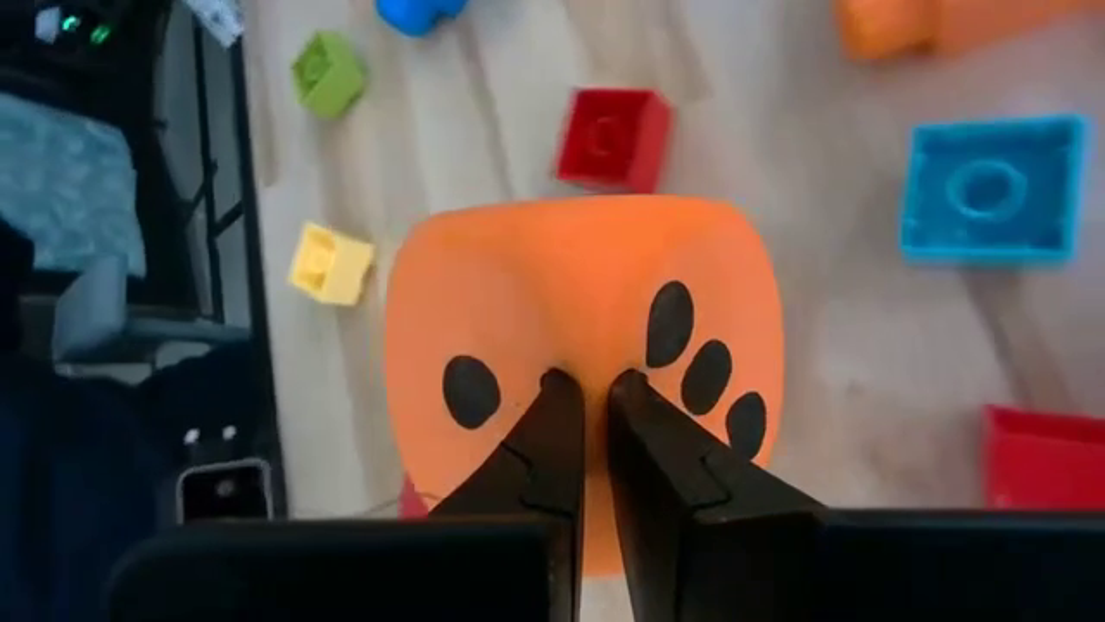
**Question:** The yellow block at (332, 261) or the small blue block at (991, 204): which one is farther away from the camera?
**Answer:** the yellow block

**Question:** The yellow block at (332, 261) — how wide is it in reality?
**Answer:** 3.8cm

